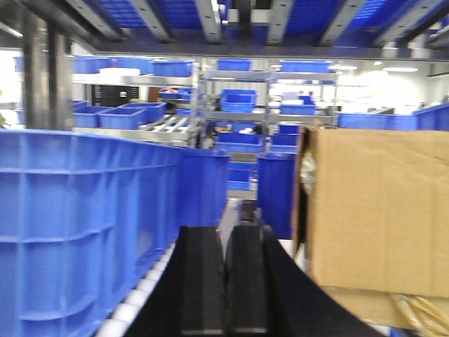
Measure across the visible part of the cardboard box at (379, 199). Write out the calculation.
Actual size: about 16.0 cm
Opposite edges: (377, 291), (381, 131)
Size in pixels = sqrt((381 - 377)^2 + (291 - 131)^2) = 160 px
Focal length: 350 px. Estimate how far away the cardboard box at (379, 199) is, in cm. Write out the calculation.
Distance = focal length * actual size / size in pixels = 350 * 16.0 / 160 = 35.0 cm
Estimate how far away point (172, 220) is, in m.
0.631
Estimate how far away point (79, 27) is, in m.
0.946
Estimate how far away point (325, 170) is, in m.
0.360
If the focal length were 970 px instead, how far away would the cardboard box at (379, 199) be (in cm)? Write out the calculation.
Distance = focal length * actual size / size in pixels = 970 * 16.0 / 160 = 97.0 cm
